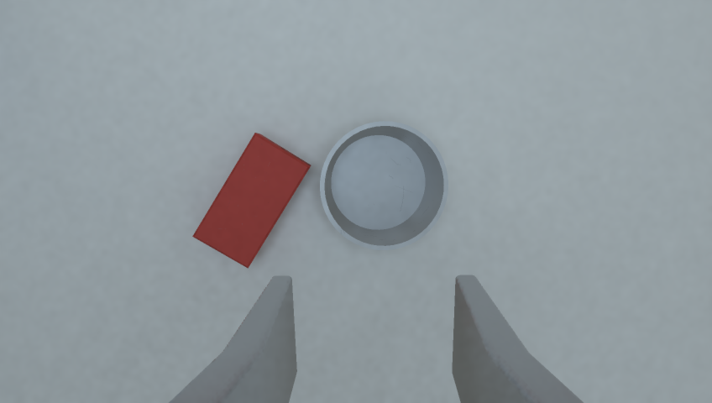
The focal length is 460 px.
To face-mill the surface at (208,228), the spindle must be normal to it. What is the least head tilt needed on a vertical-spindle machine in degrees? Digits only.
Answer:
0
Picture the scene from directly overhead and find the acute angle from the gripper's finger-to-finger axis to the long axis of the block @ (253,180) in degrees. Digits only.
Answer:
57
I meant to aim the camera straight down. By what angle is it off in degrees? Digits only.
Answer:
8
